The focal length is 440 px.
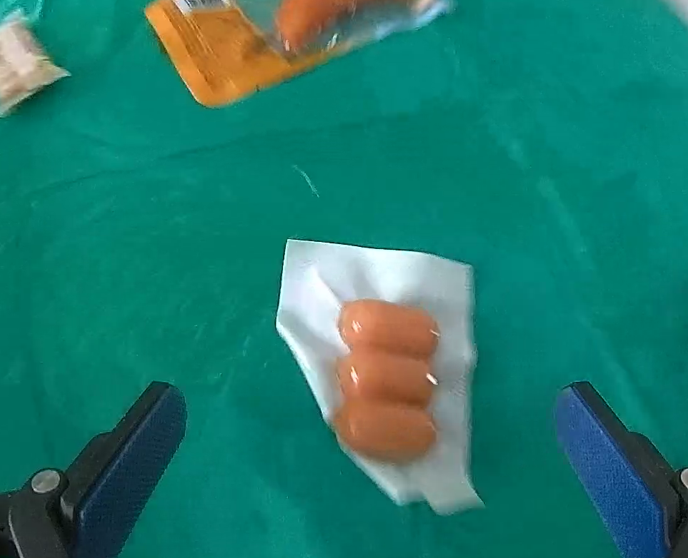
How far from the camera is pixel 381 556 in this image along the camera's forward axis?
12.3 centimetres

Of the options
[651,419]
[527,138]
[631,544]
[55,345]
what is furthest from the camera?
[527,138]

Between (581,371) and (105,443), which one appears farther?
(581,371)

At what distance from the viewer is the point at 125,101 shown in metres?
0.18

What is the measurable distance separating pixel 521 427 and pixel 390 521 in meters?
0.06

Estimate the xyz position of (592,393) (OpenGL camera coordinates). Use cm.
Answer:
(6.0, -2.9, -9.3)

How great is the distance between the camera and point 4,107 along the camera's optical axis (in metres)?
0.16

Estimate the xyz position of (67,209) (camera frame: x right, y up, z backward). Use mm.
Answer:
(-114, 27, -153)

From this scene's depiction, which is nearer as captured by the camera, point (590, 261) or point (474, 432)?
point (474, 432)

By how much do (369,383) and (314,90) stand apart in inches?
5.42

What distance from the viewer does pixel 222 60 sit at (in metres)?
0.18

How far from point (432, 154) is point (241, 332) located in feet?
0.37

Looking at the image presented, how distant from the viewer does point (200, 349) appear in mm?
143

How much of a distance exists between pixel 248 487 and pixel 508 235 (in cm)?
14.2

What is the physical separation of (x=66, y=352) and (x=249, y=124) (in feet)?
0.39

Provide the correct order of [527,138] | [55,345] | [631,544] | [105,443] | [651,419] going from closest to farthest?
[631,544] → [105,443] → [55,345] → [651,419] → [527,138]

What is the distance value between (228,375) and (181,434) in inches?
1.38

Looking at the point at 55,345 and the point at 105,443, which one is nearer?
the point at 105,443

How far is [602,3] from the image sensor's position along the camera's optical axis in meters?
0.30

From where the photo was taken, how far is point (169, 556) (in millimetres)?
113

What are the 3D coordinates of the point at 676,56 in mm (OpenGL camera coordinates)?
(327, 218, -300)

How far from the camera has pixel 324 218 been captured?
16.8cm

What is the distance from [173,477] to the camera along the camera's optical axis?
0.12 m
